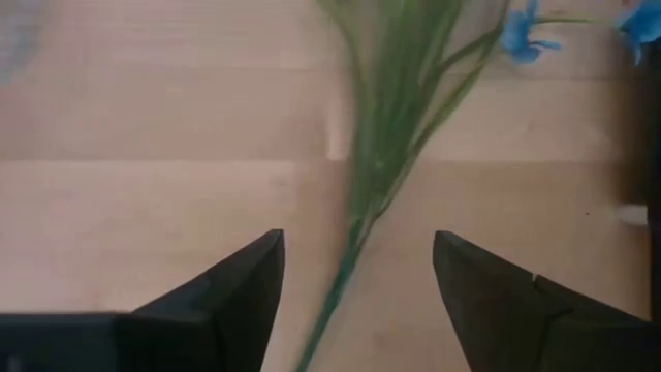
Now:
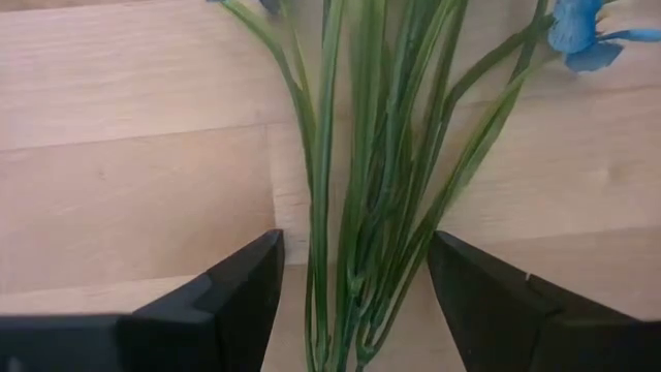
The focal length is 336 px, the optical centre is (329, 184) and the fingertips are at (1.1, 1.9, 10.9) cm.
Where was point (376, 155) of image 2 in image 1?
[394, 94]
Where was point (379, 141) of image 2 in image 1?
[397, 86]
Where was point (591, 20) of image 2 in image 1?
[524, 32]
